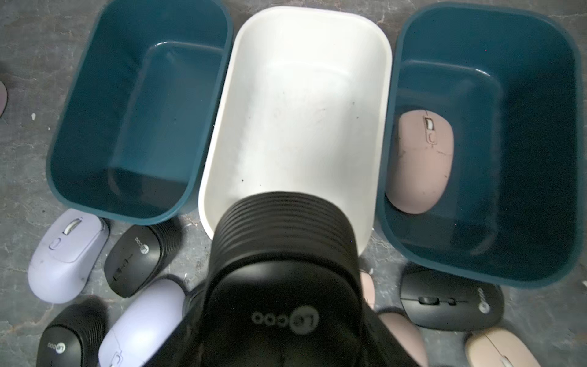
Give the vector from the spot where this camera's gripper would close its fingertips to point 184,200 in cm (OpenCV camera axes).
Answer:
(-9.4, -3.6, 10.0)

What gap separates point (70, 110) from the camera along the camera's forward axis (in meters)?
0.22

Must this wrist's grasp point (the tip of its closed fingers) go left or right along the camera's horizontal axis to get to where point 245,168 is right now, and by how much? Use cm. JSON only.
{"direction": "left", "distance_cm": 4.9}

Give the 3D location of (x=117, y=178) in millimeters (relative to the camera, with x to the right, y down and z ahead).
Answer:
(-218, -7, 272)

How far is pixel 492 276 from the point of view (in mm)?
168

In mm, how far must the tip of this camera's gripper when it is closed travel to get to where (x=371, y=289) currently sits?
162

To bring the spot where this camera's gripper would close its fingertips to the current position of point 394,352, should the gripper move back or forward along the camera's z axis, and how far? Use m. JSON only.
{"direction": "back", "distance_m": 0.038}

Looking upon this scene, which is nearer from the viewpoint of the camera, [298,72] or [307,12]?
[307,12]

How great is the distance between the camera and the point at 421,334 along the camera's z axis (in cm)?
22.5

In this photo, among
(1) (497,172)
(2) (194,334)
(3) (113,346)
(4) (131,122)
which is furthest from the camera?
(4) (131,122)

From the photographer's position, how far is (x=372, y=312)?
71 millimetres

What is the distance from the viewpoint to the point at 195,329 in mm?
63

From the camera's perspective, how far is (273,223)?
0.228 ft

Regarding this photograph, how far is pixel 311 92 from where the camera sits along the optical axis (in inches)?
10.62

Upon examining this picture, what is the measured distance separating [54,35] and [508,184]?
65.2 cm

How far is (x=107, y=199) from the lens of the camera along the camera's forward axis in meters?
0.25

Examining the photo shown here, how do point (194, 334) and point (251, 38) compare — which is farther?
point (251, 38)

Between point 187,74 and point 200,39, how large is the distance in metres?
0.05

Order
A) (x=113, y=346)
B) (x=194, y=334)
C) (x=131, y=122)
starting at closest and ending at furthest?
1. (x=194, y=334)
2. (x=113, y=346)
3. (x=131, y=122)

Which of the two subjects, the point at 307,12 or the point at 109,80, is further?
the point at 109,80

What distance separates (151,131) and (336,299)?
306 millimetres

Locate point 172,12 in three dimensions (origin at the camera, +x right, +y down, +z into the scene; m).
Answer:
(-0.136, -0.197, 0.254)

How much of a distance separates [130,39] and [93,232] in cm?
23.3

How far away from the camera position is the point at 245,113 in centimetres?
26.1

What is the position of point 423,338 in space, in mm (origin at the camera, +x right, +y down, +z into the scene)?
(154, 158, 224)

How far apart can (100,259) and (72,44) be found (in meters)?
0.31

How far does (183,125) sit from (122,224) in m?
0.14
